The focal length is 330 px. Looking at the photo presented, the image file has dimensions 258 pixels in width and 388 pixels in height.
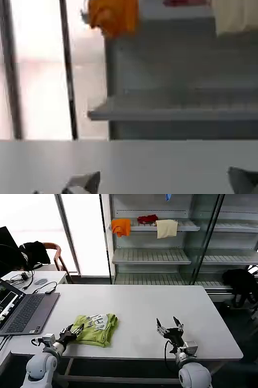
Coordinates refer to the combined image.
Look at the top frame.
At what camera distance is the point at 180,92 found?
1.461 m

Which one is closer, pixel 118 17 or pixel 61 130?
pixel 118 17

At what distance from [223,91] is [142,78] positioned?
1.269 ft

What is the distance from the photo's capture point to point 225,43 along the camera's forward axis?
1450 mm

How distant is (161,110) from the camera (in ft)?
3.983

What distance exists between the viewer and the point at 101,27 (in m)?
1.200

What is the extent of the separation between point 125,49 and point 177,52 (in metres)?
0.245

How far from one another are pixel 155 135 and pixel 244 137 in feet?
1.370

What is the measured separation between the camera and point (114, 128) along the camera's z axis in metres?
1.621

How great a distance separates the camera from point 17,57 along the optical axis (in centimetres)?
199.8

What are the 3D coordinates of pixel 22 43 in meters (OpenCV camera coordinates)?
(-0.611, -0.308, 1.975)

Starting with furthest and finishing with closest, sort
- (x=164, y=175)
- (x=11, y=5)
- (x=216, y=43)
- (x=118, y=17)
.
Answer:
(x=11, y=5) → (x=216, y=43) → (x=118, y=17) → (x=164, y=175)

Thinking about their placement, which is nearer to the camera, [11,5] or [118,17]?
[118,17]

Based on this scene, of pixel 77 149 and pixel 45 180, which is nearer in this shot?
pixel 45 180

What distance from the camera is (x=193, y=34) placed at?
1.479m

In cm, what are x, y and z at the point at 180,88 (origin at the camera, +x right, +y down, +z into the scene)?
(24.4, -4.1, 154.1)

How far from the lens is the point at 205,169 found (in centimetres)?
49.8

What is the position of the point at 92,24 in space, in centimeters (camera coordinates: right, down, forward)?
(-12.7, -26.0, 121.6)

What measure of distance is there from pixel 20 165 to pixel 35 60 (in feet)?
4.811

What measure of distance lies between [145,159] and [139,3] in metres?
0.826

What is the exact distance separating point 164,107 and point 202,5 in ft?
1.317

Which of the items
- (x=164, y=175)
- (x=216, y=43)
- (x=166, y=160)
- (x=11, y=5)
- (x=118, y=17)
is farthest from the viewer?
(x=11, y=5)

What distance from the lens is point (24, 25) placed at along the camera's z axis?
195.2 centimetres
